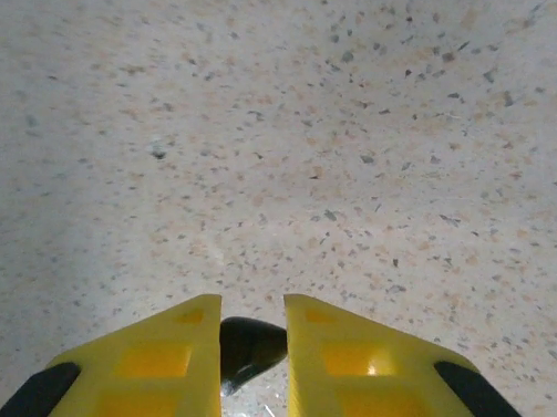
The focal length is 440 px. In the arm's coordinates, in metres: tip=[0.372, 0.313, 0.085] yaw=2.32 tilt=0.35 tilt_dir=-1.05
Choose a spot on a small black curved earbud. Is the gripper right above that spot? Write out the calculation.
Small black curved earbud: at (248, 348)
Where the gripper would land: (319, 180)
Offset right in the image ≈ -0.001 m
Offset up in the image ≈ -0.007 m
Image right, in the arm's axes = (cos(yaw), sin(yaw)) = (cos(2.32), sin(2.32)) = (-0.681, 0.732)
Image up, in the arm's axes = (-sin(yaw), cos(yaw)) = (-0.732, -0.681)
Move = offset right * image right + offset up * image up = -0.001 * (-0.681, 0.732) + (-0.007) * (-0.732, -0.681) = (0.006, 0.004) m
New position = tip + move = (0.372, 0.313) + (0.006, 0.004) = (0.378, 0.317) m
Distance to move = sqrt(0.006^2 + 0.004^2) = 0.007 m
Lined up (within 0.02 m)? 0.007 < 0.02, so yes
